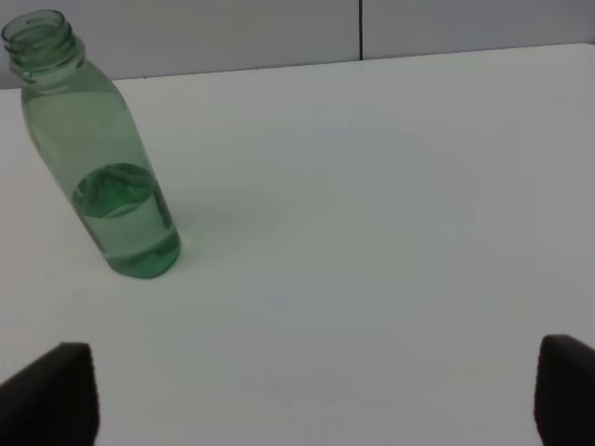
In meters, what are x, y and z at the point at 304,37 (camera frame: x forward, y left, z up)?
(0.650, -0.010, 0.218)

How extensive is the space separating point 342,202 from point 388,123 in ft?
0.41

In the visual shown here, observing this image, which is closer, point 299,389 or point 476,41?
point 299,389

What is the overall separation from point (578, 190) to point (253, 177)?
296 mm

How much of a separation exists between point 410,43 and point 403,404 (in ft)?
1.44

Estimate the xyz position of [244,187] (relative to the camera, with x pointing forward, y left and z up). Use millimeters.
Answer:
(537, 49, 38)

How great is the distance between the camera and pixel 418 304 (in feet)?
1.41

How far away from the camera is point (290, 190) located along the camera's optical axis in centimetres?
52.8

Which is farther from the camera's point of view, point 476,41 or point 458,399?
point 476,41

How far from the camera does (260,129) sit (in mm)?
595

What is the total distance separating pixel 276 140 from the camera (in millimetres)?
581

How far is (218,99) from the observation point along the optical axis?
0.64 metres

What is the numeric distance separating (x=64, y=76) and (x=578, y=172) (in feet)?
1.43

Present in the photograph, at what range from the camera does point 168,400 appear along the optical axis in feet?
1.29

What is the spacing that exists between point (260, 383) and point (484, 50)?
0.48 m

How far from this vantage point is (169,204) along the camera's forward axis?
528mm

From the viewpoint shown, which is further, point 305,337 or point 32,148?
point 32,148

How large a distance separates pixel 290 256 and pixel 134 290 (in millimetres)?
131

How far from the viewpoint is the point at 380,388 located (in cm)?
38.5

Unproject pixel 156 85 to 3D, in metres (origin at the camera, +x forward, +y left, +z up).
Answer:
(0.666, 0.164, 0.168)

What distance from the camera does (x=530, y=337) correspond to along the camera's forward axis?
0.40 metres
